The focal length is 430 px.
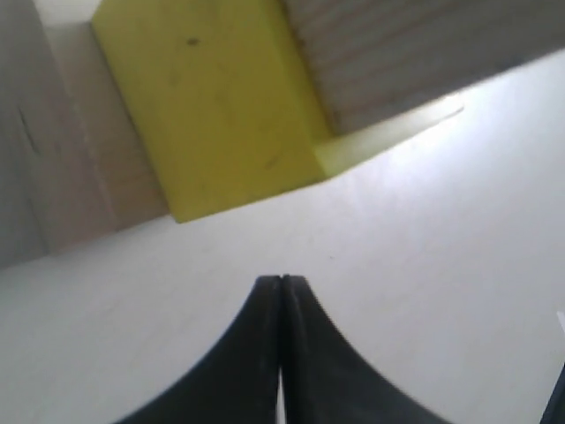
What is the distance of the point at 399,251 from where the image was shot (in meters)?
0.31

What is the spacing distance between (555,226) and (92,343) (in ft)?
1.63

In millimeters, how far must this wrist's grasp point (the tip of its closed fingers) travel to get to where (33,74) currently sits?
96

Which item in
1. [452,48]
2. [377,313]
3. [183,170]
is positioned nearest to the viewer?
[452,48]

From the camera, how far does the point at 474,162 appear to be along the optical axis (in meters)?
0.40

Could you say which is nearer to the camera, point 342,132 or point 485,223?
point 342,132

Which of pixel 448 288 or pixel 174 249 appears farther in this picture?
pixel 448 288

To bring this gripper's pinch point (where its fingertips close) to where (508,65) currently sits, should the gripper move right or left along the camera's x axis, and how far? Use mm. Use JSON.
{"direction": "right", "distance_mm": 27}

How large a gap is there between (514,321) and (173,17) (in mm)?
409

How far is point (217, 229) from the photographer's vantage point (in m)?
0.22

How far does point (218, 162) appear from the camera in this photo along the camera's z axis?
0.10m

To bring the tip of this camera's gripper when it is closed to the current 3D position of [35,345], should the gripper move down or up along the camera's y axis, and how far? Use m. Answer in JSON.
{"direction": "down", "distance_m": 0.025}

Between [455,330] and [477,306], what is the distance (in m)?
0.04

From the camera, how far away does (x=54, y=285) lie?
0.562 ft

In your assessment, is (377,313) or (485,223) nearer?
(377,313)

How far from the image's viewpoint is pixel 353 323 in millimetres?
269

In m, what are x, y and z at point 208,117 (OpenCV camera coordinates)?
(-0.015, -0.016, 0.093)

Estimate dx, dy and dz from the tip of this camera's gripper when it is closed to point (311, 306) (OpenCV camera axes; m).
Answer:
(0.005, -0.006, -0.023)

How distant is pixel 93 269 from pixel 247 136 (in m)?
0.13

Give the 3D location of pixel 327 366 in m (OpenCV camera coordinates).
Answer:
(0.008, 0.030, 0.075)

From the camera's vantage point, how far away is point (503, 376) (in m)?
0.36

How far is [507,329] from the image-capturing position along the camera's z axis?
0.38 m

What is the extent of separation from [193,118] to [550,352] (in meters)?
0.46

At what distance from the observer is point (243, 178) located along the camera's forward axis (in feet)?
0.30

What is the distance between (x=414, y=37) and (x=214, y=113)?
0.144 ft

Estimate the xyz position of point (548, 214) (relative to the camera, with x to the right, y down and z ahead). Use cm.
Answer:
(29.6, 2.4, 48.5)

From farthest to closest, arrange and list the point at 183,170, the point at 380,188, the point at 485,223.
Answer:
the point at 485,223
the point at 380,188
the point at 183,170
